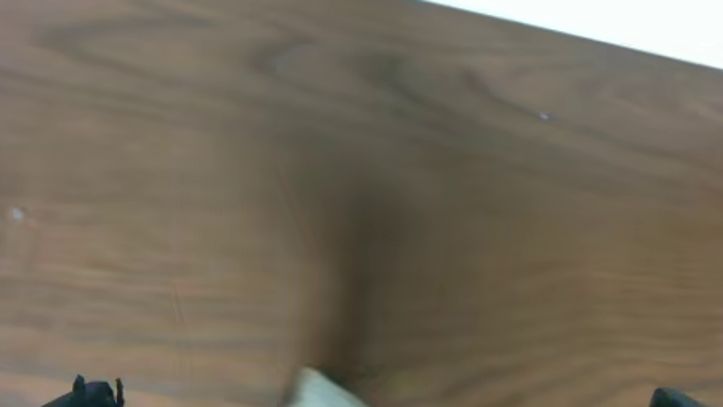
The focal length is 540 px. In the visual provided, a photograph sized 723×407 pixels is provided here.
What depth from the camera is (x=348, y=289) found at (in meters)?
0.352

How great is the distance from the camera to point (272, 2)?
1.404 feet

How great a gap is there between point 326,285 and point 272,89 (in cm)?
15.1

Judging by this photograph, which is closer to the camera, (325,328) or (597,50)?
(325,328)

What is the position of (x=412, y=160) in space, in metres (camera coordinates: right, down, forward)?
(0.039, -0.031, 0.401)

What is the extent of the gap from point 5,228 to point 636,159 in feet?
1.542

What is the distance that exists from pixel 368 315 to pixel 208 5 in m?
0.260

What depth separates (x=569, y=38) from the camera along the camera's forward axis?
48.9 centimetres

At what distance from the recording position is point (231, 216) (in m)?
0.354

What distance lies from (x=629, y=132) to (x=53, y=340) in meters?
0.461

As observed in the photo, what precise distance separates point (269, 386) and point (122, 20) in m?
0.276

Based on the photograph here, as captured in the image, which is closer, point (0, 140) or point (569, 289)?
point (0, 140)

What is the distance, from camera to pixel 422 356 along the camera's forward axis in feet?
1.136

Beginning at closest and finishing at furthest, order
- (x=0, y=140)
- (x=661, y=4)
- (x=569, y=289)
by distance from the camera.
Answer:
(x=0, y=140), (x=569, y=289), (x=661, y=4)

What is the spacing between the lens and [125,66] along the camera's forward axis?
1.240ft

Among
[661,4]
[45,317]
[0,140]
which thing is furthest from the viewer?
[661,4]

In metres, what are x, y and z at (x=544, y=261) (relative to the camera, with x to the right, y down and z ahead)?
(0.137, 0.043, 0.394)

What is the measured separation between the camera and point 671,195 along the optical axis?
447 mm

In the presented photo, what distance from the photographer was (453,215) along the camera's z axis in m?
0.392

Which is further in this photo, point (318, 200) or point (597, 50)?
point (597, 50)

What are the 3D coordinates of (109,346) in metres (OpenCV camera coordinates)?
(-0.145, 0.083, 0.308)

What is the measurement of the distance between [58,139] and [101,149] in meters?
0.026

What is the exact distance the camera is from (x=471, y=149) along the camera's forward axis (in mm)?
418
